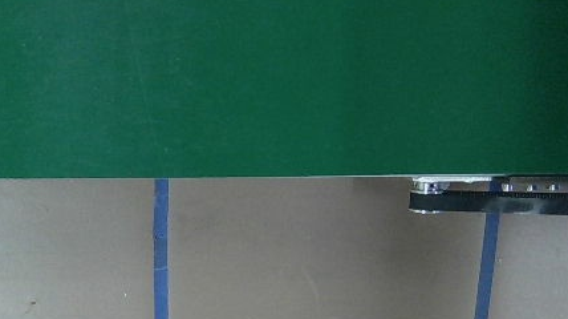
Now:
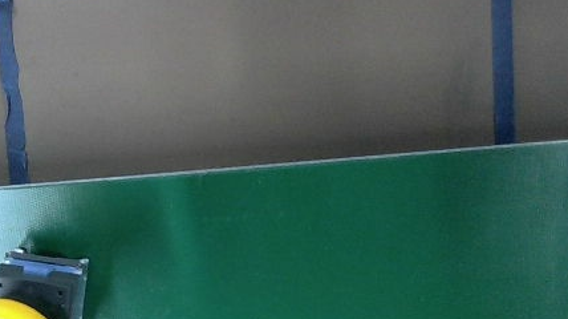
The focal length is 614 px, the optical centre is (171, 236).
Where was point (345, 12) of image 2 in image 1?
out of view
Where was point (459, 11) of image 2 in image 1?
out of view
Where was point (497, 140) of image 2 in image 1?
out of view
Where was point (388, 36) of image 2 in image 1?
out of view
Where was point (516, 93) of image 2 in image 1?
out of view
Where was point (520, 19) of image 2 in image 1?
out of view
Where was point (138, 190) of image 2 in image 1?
out of view
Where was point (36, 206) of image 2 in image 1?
out of view
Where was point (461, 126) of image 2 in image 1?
out of view
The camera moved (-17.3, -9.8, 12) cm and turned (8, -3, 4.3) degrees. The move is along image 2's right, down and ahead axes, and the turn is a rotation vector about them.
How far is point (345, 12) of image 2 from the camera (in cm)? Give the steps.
Match in image 1: out of view, so can't triangulate
Estimated depth ≈ 29.7 cm
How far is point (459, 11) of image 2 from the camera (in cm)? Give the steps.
Match in image 1: out of view, so can't triangulate
Estimated depth ≈ 29.5 cm
